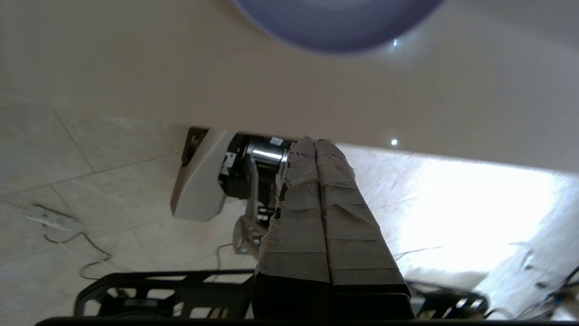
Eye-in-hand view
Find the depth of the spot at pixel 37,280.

1.39 m.

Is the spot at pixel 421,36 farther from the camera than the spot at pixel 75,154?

no

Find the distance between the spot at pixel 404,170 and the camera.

1.58 m, roughly.

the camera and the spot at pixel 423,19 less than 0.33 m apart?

yes

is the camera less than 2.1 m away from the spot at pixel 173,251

yes

